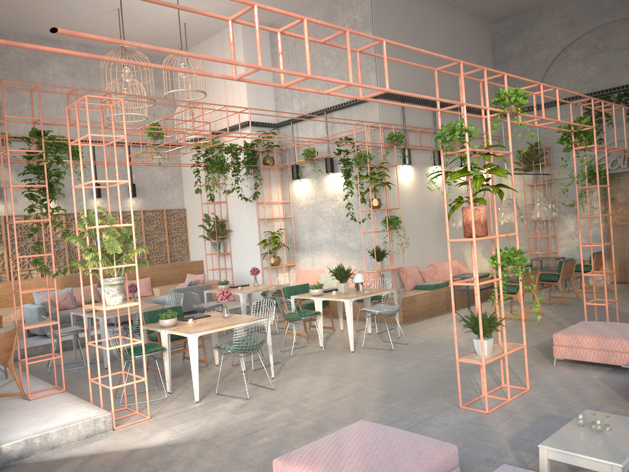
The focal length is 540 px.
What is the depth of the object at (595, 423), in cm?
379.9
